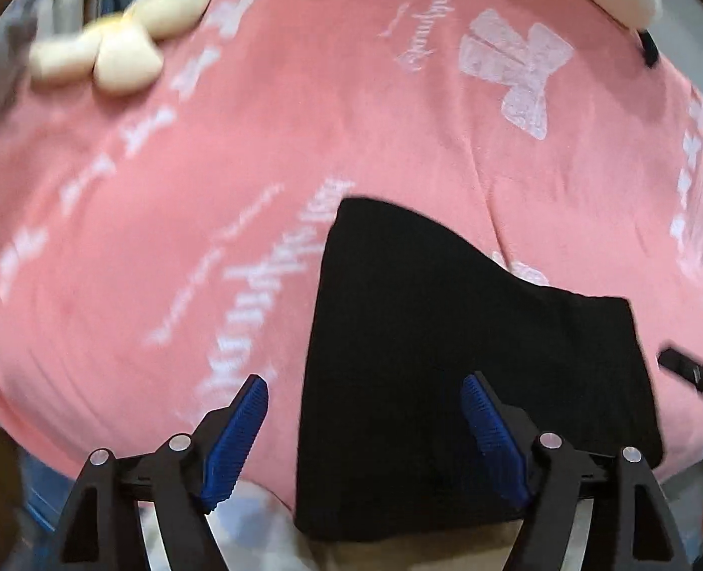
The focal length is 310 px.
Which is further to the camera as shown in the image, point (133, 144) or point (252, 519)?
point (133, 144)

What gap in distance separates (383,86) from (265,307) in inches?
16.49

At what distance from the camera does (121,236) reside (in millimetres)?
257

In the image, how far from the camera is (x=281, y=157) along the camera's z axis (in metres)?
0.375

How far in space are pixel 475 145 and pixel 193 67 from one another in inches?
20.93

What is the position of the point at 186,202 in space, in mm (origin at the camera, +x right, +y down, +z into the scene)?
(-178, -90, 295)

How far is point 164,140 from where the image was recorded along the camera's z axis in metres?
0.386

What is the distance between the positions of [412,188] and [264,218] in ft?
0.666

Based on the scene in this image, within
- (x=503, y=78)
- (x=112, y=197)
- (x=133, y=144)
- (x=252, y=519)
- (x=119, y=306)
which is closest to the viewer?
(x=252, y=519)

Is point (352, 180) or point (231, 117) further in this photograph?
point (231, 117)

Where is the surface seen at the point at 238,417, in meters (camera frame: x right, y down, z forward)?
(-0.036, 0.041, 0.087)

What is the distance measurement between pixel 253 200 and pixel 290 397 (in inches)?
8.04

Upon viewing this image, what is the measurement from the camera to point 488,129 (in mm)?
454

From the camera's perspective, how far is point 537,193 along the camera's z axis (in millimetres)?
432

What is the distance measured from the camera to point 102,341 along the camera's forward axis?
0.193 m

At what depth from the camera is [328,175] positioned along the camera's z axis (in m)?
0.356

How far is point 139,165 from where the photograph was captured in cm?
35.0

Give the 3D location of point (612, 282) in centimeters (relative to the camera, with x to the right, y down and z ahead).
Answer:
(34.9, -0.8, 30.9)

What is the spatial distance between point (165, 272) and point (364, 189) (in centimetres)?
23.3

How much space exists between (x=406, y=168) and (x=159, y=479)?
43.5cm

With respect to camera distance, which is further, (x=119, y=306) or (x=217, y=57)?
(x=217, y=57)

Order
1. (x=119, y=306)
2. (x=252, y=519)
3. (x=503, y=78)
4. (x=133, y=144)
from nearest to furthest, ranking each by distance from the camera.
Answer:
(x=252, y=519), (x=119, y=306), (x=133, y=144), (x=503, y=78)

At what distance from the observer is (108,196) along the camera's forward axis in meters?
0.298
